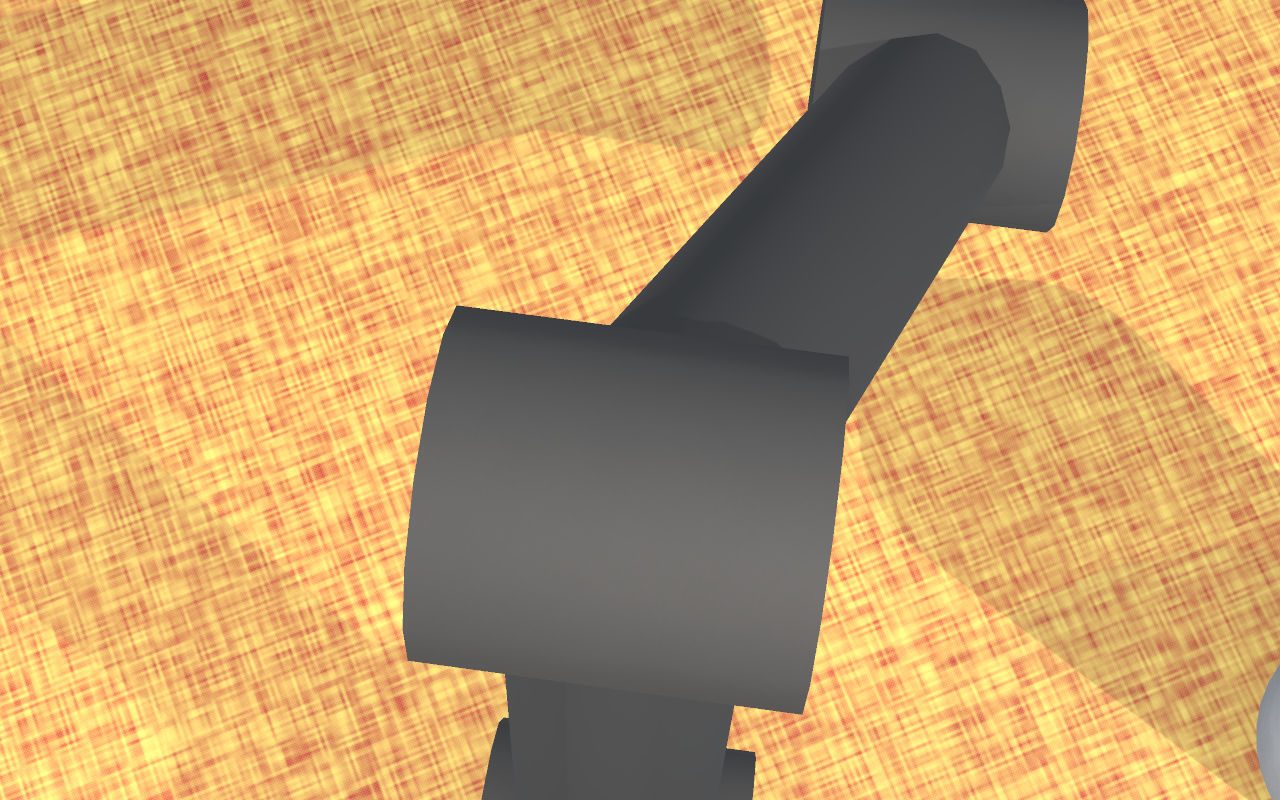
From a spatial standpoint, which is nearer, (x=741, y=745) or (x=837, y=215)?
(x=837, y=215)

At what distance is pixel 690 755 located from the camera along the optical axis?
499mm

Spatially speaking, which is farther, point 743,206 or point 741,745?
point 741,745

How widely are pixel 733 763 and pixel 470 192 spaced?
0.274 meters

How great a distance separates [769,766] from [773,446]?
390 mm

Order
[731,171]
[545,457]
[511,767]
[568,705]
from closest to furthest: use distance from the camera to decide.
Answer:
1. [545,457]
2. [568,705]
3. [511,767]
4. [731,171]

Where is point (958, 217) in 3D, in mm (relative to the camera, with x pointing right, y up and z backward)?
(81, 46, -574)

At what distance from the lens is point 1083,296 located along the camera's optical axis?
816 mm

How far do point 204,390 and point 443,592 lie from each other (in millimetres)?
424

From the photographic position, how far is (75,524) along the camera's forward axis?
79.3 centimetres

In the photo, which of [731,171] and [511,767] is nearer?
[511,767]

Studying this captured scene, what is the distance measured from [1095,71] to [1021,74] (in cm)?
22.3

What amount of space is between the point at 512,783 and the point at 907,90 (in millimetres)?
217

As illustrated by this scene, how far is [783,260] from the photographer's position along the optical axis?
480 mm

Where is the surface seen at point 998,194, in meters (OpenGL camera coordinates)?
(0.102, 0.058, -0.642)

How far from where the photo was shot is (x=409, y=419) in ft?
2.637

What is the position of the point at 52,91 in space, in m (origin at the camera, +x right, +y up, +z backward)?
(-0.218, 0.114, -0.839)

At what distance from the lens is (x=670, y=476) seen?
397 mm

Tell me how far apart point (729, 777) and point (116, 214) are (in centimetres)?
33.7

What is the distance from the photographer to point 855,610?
78.5 cm

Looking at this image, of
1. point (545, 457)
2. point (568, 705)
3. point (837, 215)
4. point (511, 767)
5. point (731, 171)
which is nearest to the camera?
point (545, 457)

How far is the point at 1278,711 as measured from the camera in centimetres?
74.7

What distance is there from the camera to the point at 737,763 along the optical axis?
64.1cm
